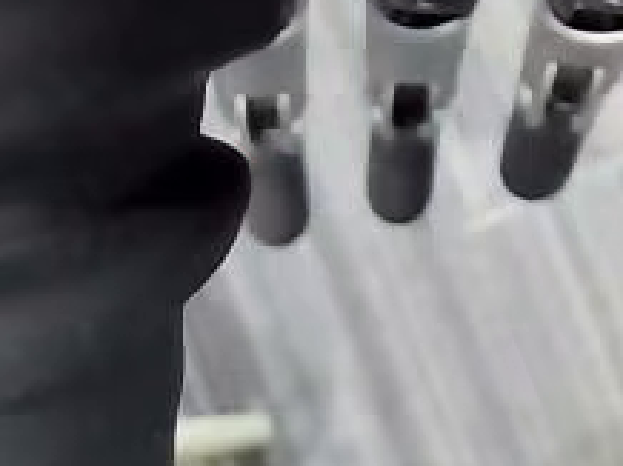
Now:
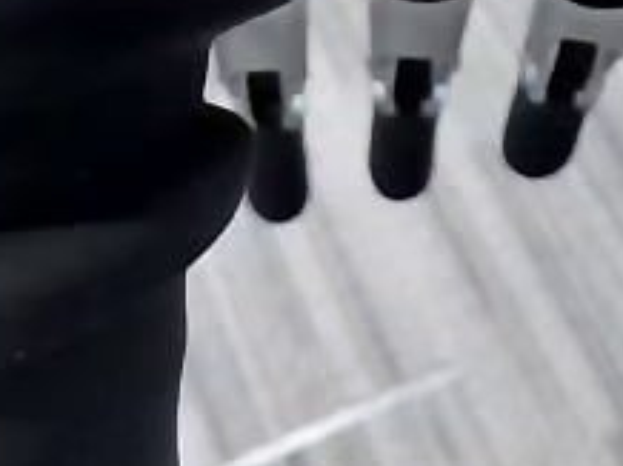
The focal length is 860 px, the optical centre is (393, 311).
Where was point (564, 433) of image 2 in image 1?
out of view
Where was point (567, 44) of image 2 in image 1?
on the gripper
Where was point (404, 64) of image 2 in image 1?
on the gripper
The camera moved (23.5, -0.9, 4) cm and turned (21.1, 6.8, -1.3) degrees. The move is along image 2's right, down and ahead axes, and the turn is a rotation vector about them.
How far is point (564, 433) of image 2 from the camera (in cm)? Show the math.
Same point in image 1: out of view, so can't triangulate
Depth by eye ≈ 52.7 cm
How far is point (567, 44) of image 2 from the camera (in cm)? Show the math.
Same point in image 1: it moves with the camera, so can't triangulate
Depth by eye ≈ 13.7 cm
